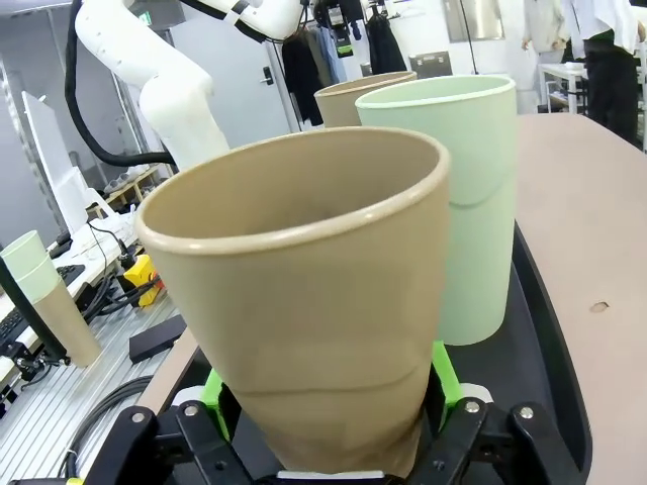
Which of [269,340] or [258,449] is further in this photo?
[258,449]

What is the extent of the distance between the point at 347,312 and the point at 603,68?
2.186m

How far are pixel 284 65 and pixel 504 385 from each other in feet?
12.857

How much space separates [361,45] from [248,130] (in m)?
1.621

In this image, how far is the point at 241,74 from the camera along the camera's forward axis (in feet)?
12.134

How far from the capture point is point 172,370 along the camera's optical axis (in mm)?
276

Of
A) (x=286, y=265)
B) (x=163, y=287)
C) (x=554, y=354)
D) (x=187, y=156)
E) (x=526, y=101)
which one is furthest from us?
(x=526, y=101)

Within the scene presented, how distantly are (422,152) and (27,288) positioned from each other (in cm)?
62.2

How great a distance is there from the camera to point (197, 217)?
4.29 inches

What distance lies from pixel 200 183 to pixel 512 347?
0.205 metres

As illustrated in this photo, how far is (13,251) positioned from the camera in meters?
0.420

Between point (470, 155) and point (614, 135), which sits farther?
point (614, 135)

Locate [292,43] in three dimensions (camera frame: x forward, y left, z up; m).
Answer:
(3.363, 0.376, 2.150)

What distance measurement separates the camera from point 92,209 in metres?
0.978

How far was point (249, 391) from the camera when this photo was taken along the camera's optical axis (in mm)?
92

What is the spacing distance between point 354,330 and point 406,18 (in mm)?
3961

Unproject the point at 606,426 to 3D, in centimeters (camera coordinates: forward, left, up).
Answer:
(14.3, -15.1, -9.5)

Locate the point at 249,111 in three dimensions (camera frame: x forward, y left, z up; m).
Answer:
(3.932, 0.915, 1.610)

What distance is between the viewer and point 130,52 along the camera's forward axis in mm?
509

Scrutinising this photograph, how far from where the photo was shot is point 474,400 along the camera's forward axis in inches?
3.87

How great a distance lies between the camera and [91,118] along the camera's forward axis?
2.807 metres

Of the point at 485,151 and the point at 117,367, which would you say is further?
the point at 117,367

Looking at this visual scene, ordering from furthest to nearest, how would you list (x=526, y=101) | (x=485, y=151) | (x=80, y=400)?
(x=526, y=101)
(x=80, y=400)
(x=485, y=151)
